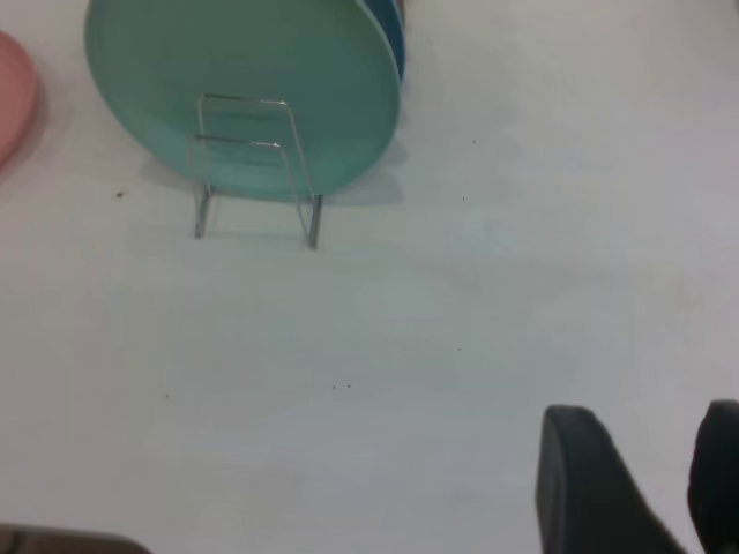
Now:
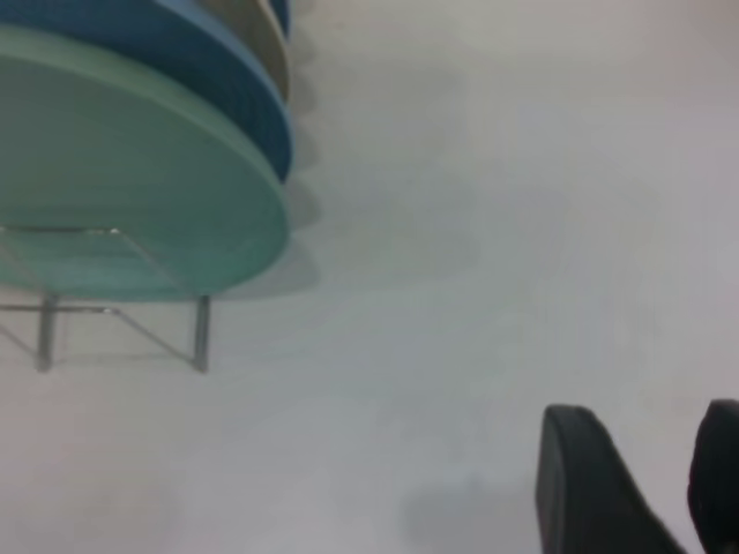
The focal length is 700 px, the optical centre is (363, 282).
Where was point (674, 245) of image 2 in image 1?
[678, 194]
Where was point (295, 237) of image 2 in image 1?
[387, 168]
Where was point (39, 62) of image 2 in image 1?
out of view
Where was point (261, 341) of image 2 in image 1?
[358, 232]
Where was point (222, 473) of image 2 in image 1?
[323, 314]
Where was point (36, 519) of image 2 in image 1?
[184, 331]
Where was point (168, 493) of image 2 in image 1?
[283, 323]
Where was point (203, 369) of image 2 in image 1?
[314, 246]
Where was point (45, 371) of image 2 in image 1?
[199, 238]
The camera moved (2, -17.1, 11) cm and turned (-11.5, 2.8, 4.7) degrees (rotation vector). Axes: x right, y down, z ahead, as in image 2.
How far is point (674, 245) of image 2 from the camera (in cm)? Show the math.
In image 1: (678, 194)
Lens distortion: small
With the camera's turn undone = (678, 194) rotated by (11.5, -2.8, -4.7) degrees = (638, 24)
Shift in y = 24 - 245 = -221 px
Pixels from centre = 24 - 282 = -258 px
Depth = (focal length × move down - pixels from centre × move ahead) / shift = (700 × (-17.1) - (-258) × 11) / (-221) = (-11970 - (-2838)) / (-221) = -9132 / (-221) = 41.3 cm
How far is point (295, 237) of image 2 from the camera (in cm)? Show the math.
In image 1: (387, 168)
Lens distortion: small
With the camera's turn undone = (387, 168) rotated by (11.5, -2.8, -4.7) degrees = (337, 17)
Shift in y = 17 - 237 = -220 px
Pixels from centre = 17 - 282 = -265 px
Depth = (focal length × move down - pixels from centre × move ahead) / shift = (700 × (-17.1) - (-265) × 11) / (-220) = (-11970 - (-2915)) / (-220) = -9055 / (-220) = 41.2 cm
